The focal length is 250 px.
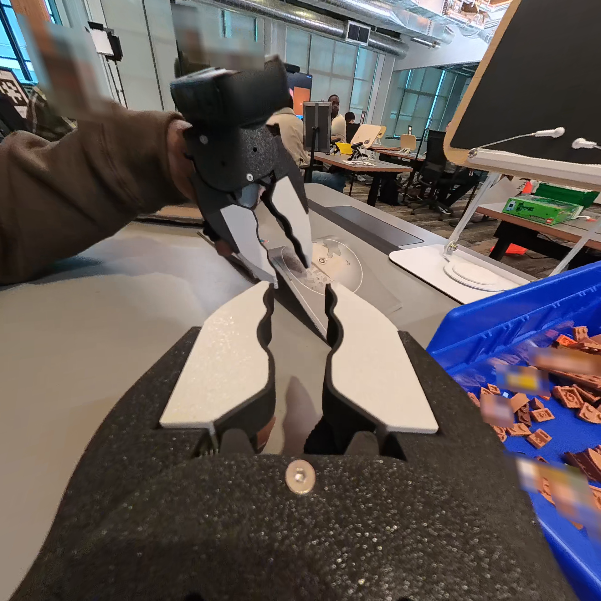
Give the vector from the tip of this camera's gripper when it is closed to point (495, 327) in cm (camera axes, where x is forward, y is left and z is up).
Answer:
(2.2, -13.0, -2.6)

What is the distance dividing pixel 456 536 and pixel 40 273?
439 mm

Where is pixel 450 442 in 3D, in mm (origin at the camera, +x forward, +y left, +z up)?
(60, -36, -34)

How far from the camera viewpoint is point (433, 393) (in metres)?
0.07

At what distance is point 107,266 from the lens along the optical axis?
332 mm

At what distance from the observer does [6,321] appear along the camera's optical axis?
23.9 centimetres

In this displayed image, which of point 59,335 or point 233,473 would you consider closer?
point 233,473

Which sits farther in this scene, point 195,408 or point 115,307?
point 115,307

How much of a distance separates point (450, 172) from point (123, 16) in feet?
21.03

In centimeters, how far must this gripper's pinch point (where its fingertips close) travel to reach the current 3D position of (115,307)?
23.2

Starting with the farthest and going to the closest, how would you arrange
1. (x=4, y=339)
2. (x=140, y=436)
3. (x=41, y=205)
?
(x=41, y=205)
(x=4, y=339)
(x=140, y=436)

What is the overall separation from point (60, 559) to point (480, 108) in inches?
22.33

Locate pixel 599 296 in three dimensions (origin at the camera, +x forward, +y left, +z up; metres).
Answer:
(0.252, -0.298, 0.004)

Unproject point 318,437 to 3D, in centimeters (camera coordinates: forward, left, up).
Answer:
(17.6, -1.3, -9.6)

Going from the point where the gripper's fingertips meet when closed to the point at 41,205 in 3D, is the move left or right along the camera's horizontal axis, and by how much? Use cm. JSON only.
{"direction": "left", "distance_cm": 25.4}

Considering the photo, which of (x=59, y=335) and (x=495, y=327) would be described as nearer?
(x=495, y=327)

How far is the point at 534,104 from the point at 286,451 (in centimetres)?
50.4

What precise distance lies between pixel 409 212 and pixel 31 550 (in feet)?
14.59

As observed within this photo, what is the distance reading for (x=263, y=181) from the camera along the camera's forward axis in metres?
0.23

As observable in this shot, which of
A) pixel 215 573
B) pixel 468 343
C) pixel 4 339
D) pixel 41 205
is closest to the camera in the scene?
pixel 215 573

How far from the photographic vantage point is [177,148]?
22.5 cm

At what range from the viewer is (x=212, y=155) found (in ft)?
0.66

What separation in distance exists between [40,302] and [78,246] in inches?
2.75

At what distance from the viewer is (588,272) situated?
201 millimetres

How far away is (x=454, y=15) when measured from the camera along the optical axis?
4.70 meters

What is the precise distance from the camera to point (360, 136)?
2.76 meters

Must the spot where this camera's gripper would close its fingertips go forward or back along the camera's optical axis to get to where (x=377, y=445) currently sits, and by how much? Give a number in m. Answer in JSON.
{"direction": "back", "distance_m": 0.085}
